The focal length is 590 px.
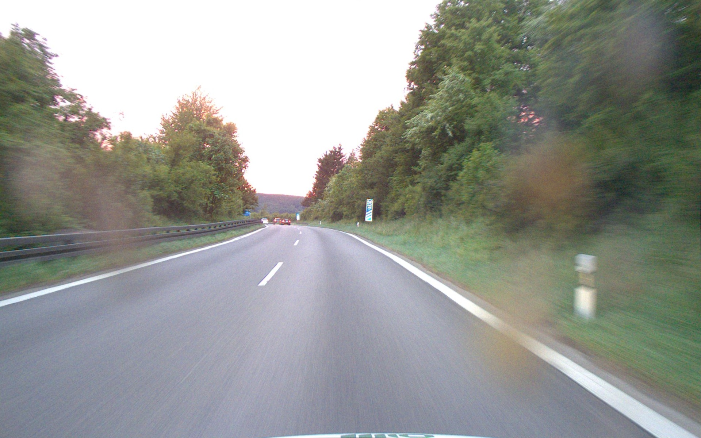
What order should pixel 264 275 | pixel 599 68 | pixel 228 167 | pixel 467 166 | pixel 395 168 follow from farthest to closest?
pixel 395 168
pixel 228 167
pixel 467 166
pixel 599 68
pixel 264 275

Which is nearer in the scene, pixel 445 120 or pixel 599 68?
pixel 599 68

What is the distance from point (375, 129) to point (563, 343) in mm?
70959

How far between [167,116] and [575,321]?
234 ft

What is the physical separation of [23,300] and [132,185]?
17317 millimetres

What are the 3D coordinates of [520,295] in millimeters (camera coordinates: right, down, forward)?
(2874, 1333, 10329)

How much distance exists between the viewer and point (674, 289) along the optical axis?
8320 mm

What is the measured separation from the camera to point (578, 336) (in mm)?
7258

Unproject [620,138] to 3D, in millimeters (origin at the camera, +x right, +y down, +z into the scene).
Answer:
(7217, -2007, 16071)

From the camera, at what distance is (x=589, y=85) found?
58.7ft

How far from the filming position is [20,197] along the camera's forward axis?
19.6 m

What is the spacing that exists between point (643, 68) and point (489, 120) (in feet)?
51.0

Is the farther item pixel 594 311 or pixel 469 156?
pixel 469 156

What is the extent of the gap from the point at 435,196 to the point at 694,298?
1164 inches

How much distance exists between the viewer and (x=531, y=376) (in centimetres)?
587

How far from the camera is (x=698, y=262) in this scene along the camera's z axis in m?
7.94

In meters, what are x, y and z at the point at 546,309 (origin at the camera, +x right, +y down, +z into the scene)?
(2.96, 1.40, 9.18)

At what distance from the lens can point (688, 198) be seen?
1170 cm

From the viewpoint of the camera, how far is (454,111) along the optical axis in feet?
138

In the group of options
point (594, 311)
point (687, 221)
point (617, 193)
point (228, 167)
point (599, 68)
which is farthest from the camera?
point (228, 167)

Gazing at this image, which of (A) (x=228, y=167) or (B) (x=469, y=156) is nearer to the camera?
(B) (x=469, y=156)

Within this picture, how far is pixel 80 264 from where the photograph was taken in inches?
580

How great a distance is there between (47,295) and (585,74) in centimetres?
1699
